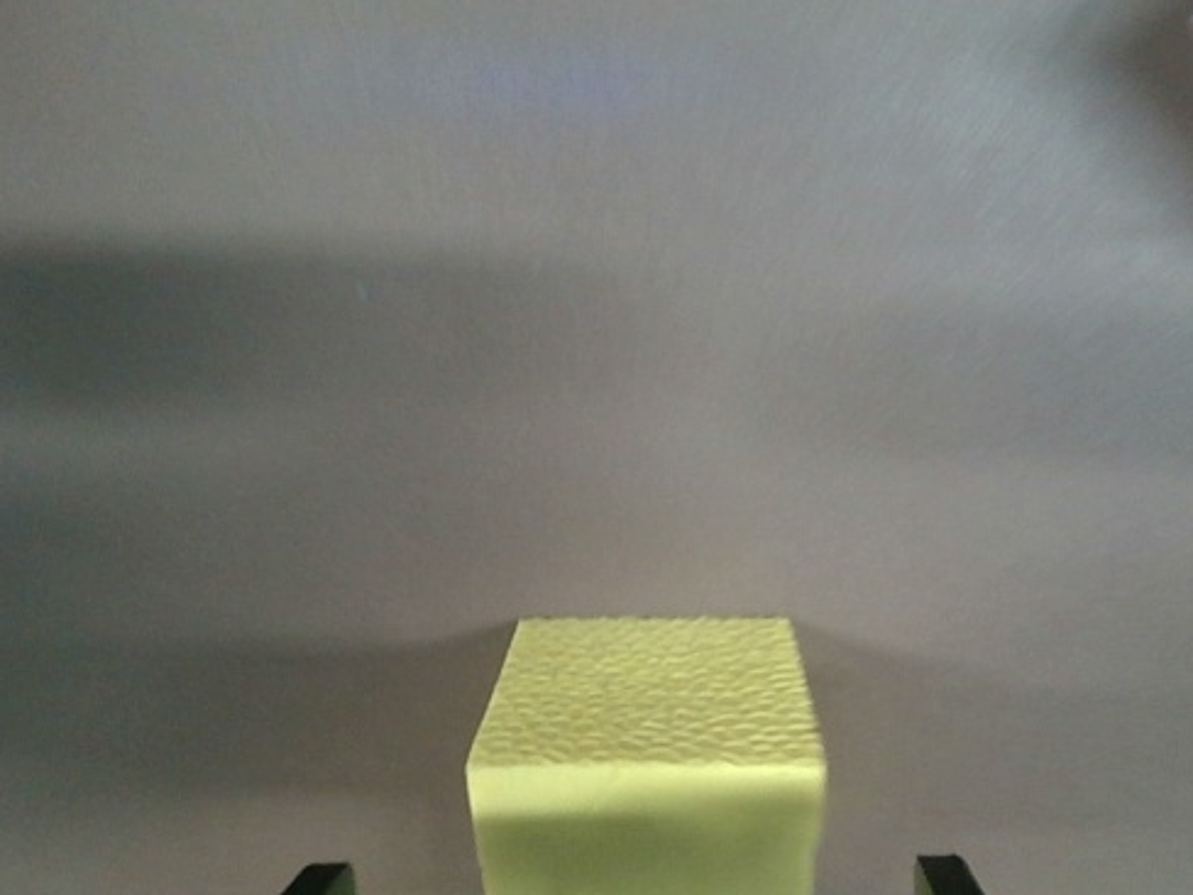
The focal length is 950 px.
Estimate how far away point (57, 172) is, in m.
0.18
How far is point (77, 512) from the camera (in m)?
0.20
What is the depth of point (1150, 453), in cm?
20.2
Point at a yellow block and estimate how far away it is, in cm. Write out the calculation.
Pixel: (644, 761)
Edge pixels: (477, 841), (817, 841)
Apparent size = 817 - 477 = 340 px
Actual size ≈ 5.5 cm
Distance = focal length · actual size / apparent size = 950 · 5.5 / 340 = 15.4 cm
